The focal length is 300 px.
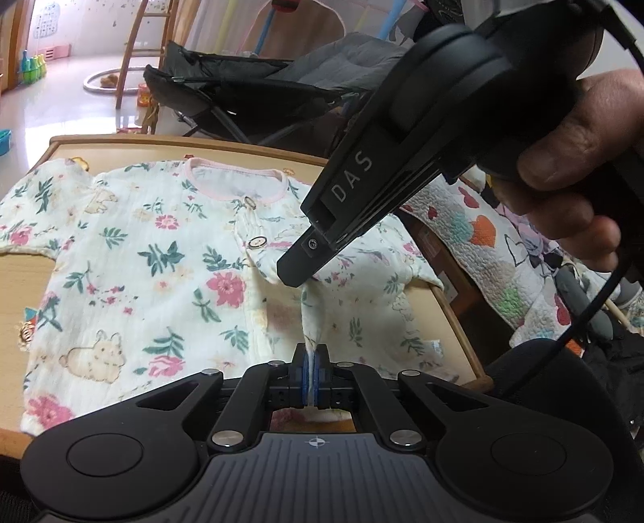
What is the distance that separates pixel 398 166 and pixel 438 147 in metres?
0.01

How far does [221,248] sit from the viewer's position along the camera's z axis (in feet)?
0.83

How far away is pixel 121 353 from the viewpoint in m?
0.16

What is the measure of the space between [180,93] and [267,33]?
6.866ft

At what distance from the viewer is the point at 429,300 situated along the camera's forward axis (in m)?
0.33

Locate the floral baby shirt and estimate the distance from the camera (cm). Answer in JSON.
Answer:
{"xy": [161, 257], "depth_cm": 22.1}

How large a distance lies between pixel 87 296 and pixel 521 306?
0.91 m

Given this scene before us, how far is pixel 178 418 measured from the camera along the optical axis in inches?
2.49

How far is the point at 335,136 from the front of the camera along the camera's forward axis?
135.3cm

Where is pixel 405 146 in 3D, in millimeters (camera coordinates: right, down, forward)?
(23, -35, 73)

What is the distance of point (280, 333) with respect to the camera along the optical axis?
0.22 metres

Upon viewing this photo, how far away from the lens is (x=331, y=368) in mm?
113

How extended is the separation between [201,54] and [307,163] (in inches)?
35.75

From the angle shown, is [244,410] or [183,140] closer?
[244,410]

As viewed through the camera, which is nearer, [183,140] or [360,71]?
[183,140]

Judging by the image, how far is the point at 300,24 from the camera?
1941 millimetres

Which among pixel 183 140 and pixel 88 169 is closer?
pixel 88 169

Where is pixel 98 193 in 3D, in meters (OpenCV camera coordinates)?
(-0.206, -0.080, 0.220)
